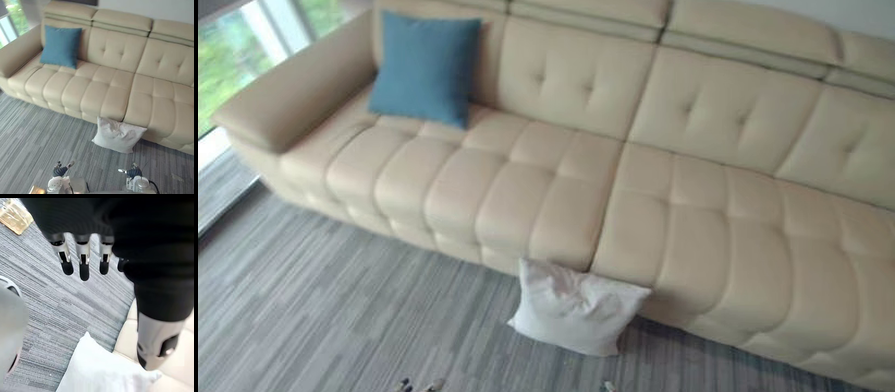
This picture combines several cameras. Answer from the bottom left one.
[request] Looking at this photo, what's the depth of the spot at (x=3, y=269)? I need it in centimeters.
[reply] 49 cm.
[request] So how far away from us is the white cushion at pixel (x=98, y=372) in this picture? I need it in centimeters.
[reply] 44 cm.
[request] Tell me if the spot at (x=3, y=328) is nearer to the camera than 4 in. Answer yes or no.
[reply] No.
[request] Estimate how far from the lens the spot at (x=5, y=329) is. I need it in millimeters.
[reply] 188 mm.
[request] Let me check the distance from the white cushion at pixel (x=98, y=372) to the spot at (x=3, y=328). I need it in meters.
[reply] 0.38 m.
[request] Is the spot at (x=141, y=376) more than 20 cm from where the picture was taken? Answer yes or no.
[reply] Yes.
